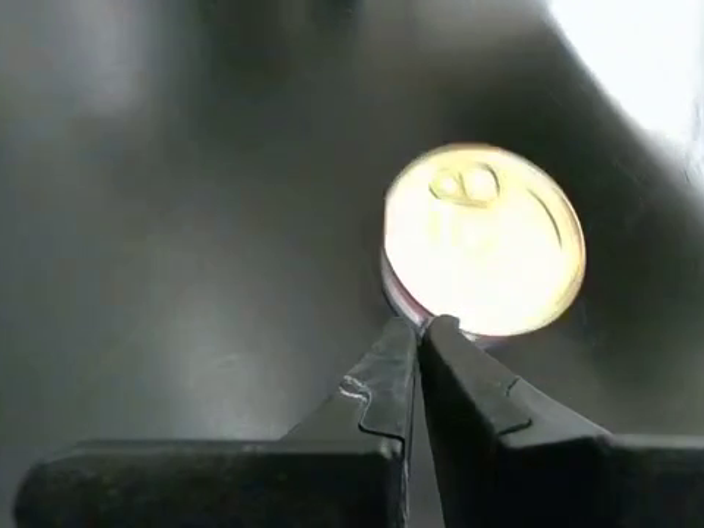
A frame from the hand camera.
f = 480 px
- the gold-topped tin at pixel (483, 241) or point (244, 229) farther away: Point (244, 229)
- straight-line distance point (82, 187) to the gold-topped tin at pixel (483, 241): 197 mm
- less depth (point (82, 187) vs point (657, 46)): Point (82, 187)
